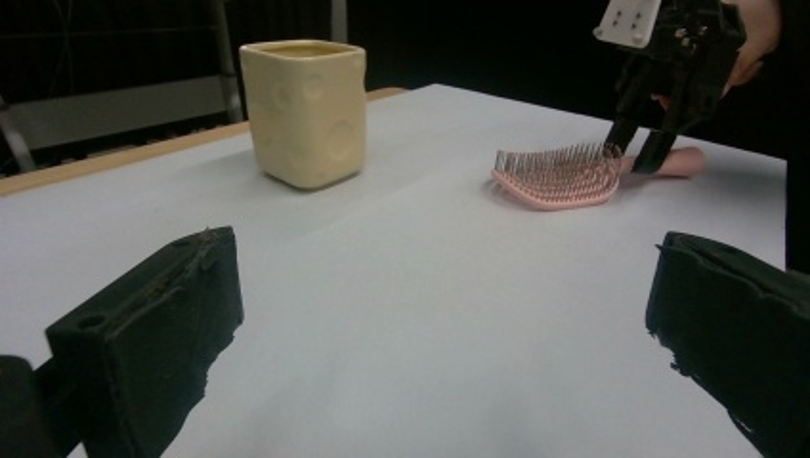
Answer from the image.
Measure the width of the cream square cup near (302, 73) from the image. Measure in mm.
approximately 98 mm

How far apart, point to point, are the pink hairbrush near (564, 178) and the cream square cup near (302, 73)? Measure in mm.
approximately 237 mm

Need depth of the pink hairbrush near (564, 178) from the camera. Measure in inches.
approximately 14.5 in

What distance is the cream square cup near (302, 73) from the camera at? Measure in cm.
approximately 30.3 cm

